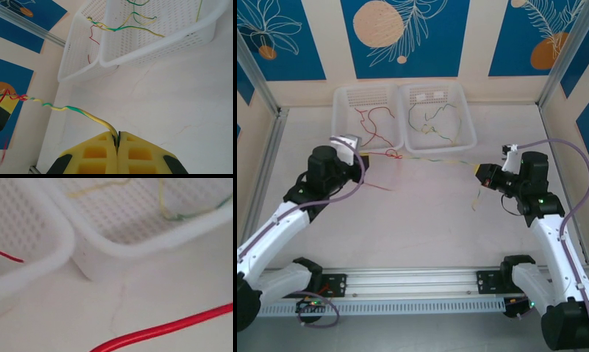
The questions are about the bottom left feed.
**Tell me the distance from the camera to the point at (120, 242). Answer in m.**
Approximately 0.44 m

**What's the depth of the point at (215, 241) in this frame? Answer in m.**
Approximately 0.50 m

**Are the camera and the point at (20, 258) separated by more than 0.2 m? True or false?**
True

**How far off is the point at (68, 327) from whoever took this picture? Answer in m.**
Approximately 0.36 m

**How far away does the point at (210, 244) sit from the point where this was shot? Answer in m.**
Approximately 0.49 m

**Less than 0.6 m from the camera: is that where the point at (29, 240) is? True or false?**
True

